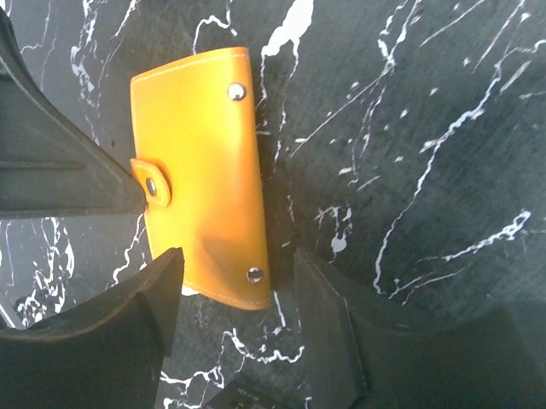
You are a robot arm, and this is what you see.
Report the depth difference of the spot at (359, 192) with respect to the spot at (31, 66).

-10.8 cm

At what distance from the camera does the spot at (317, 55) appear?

13.6 cm

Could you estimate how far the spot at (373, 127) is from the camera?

13.0 cm

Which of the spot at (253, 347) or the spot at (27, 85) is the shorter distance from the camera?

The spot at (27, 85)

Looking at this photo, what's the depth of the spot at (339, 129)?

13.6 cm

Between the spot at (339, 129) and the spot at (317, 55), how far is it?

2.8 cm

